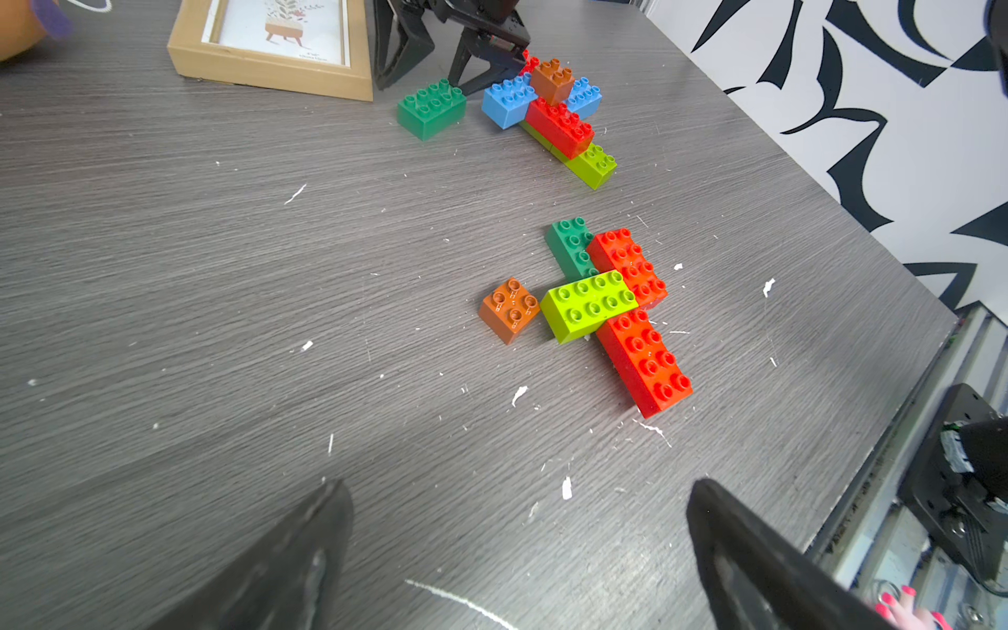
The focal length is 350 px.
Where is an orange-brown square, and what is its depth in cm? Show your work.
Pixel: (507, 311)
Edge pixels: (490, 327), (527, 290)
Apparent span = √((527 - 490)² + (327 - 290)²) = 52 px
Physical span ≈ 3.7 cm
Depth = focal length × physical span / apparent span = 350 × 3.7 / 52 = 24.9 cm
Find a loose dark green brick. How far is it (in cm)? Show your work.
Pixel: (431, 108)
Edge pixels: (402, 126), (461, 91)
Apparent span = √((461 - 402)² + (126 - 91)²) = 69 px
Physical span ≈ 6.7 cm
Depth = focal length × physical span / apparent span = 350 × 6.7 / 69 = 34.0 cm
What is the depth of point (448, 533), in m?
0.186
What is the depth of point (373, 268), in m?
0.250
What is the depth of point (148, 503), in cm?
15.8
